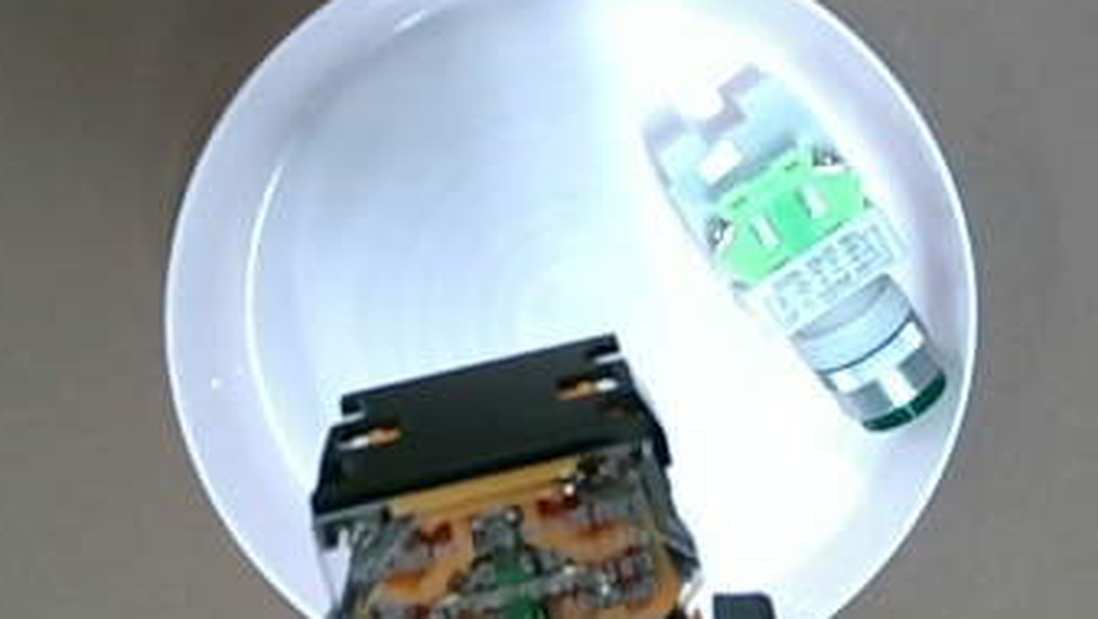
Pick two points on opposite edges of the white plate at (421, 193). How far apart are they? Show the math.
Physical span ≈ 18.0 cm
Edges: (175, 258), (976, 296)
Span in the image = √((976 - 175)² + (296 - 258)²) = 802 px
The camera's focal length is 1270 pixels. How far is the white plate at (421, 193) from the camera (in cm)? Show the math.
Depth = focal length × physical span / span in the image = 1270 × 18.0 / 802 = 28.5 cm
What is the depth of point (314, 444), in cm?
29.9
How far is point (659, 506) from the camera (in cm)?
13.2
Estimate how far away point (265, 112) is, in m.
0.28
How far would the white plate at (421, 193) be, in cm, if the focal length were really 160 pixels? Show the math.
Depth = focal length × physical span / span in the image = 160 × 18.0 / 802 = 3.6 cm
